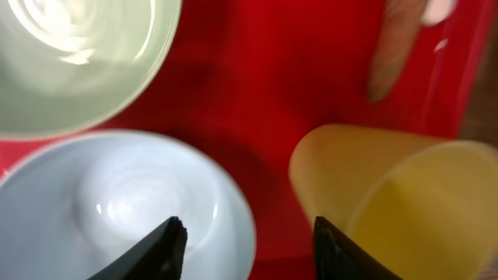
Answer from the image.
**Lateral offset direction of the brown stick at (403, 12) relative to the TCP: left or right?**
The answer is right.

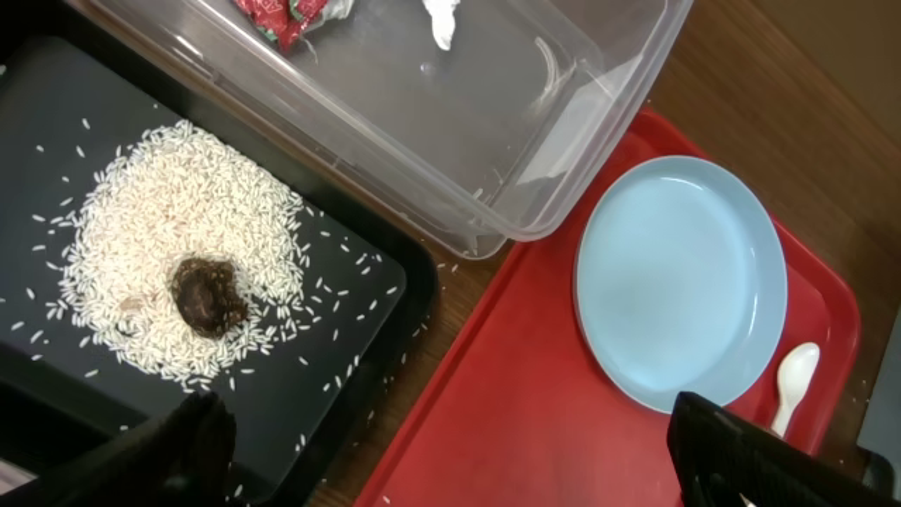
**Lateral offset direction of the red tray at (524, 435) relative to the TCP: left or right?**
The answer is right.

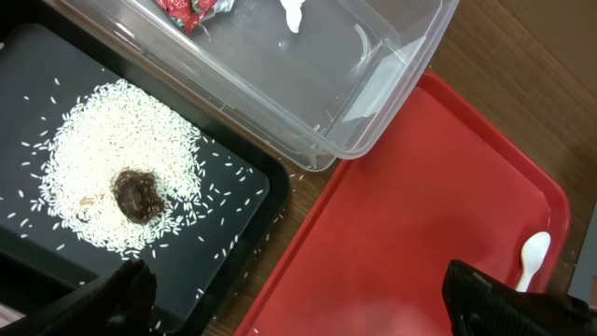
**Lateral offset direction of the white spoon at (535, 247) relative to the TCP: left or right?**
The answer is right.

